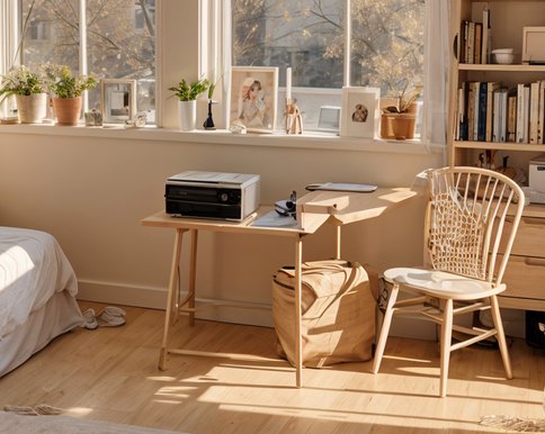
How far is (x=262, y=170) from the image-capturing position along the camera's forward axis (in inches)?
188

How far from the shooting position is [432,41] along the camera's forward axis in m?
4.49

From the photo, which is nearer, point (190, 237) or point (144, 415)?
point (144, 415)

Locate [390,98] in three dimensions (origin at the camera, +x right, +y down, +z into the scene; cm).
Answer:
(54, -55, 475)

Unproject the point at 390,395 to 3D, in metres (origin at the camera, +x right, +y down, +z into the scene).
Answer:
(0.44, 0.68, 4.04)

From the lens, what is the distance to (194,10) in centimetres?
475

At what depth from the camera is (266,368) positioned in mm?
4288

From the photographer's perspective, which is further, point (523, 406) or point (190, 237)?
point (190, 237)

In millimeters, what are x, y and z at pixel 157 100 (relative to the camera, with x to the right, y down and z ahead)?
(-565, -572, 4903)

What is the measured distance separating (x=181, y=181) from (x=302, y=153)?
27.8 inches

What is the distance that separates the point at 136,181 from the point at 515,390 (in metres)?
1.98

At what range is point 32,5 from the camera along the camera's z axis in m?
5.13

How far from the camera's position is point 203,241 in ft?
16.1

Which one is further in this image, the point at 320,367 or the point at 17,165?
the point at 17,165

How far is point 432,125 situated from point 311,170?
59cm

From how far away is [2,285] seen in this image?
394 centimetres

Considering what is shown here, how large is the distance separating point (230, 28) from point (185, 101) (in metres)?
0.42

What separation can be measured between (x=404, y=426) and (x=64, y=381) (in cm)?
132

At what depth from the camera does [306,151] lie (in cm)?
472

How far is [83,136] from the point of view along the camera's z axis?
4976mm

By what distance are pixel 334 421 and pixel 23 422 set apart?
3.67ft
